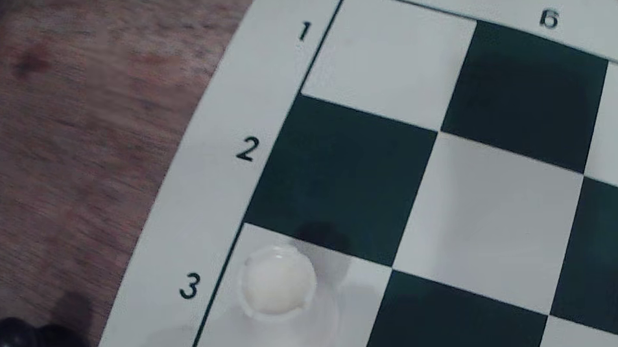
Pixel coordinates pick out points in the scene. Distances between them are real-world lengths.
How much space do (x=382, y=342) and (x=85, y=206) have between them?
0.082 metres

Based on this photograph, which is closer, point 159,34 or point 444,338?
point 444,338

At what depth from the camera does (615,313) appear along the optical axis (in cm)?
17.2

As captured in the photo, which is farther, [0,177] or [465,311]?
[0,177]

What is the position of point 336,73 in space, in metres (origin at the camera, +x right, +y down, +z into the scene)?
(0.007, -0.026, 0.205)

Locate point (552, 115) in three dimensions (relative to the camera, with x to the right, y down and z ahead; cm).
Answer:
(6.1, -1.5, 19.5)

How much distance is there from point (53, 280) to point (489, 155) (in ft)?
0.370

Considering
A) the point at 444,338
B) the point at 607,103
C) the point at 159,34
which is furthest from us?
the point at 159,34

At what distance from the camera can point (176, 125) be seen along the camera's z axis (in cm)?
20.4

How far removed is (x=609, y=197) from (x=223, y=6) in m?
0.116

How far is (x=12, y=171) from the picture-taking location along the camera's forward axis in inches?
8.01

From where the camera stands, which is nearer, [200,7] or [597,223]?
[597,223]

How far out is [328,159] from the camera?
7.67 inches

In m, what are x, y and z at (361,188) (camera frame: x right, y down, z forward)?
(0.012, 0.004, 0.191)

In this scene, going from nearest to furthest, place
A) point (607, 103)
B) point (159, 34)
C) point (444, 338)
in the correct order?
point (444, 338) < point (607, 103) < point (159, 34)

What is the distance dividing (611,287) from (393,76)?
7.6 centimetres

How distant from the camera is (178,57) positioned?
21.3cm

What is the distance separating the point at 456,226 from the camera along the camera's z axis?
7.27 inches

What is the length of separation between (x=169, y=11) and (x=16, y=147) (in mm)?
58

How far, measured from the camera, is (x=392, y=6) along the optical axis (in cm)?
21.3

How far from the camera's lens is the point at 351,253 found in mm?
184

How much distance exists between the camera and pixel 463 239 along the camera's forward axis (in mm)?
183

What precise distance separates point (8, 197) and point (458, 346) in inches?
4.84
